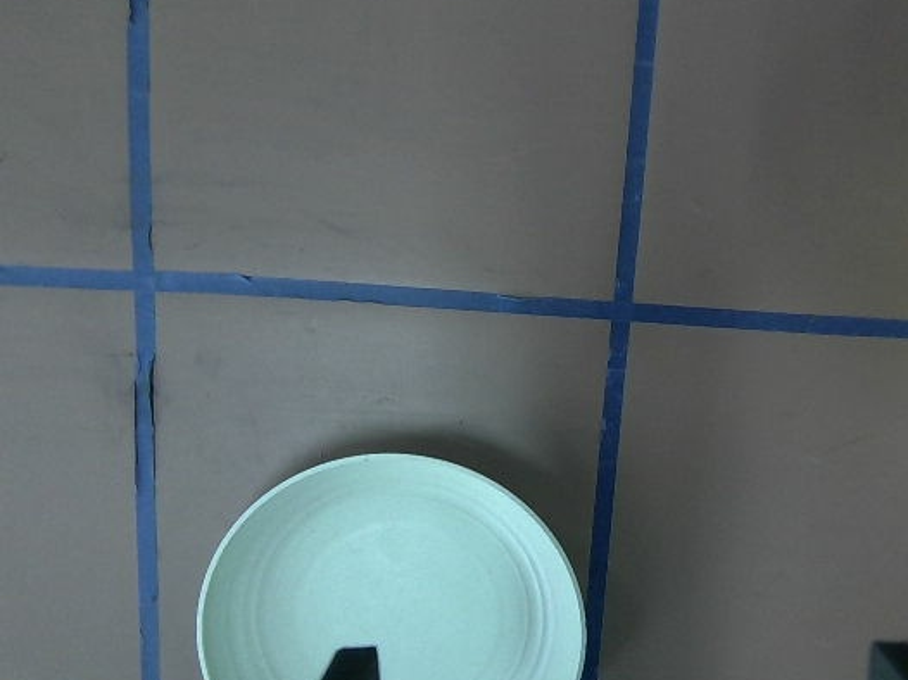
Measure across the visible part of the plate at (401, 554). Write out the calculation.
Actual size: about 19.8 cm
Edge pixels: (210, 563), (579, 675)
Size in the image = sqrt((579 - 210)^2 + (675 - 563)^2) = 386 px
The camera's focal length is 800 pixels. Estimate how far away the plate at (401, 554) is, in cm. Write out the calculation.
Depth = focal length * actual size / size in the image = 800 * 19.8 / 386 = 41.0 cm
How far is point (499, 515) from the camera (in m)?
0.42
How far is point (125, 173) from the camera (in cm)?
39.3
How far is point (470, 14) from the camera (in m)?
0.39
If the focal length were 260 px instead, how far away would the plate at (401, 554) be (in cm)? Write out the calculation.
Depth = focal length * actual size / size in the image = 260 * 19.8 / 386 = 13.3 cm
